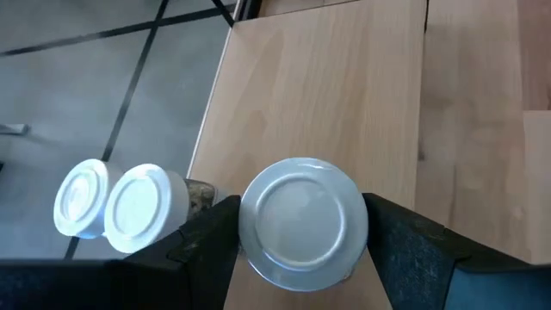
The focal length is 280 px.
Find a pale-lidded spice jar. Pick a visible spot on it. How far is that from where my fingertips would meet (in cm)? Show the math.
Where the fingertips would meet: at (303, 205), depth ≈ 11.0 cm
Pale-lidded spice jar: at (303, 221), depth ≈ 9.3 cm
Forward = object depth - fingertip depth = 9.3 - 11.0 = -1.7 cm
Right of the fingertips ≈ -0.1 cm
Down from the fingertips ≈ 0.2 cm
Distance = √(forward² + right² + down²) = √((-1.7)² + (-0.1)² + 0.2²) = 1.7 cm
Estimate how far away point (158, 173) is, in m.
0.14
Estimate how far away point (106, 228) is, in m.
0.14
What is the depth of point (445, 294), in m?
0.06
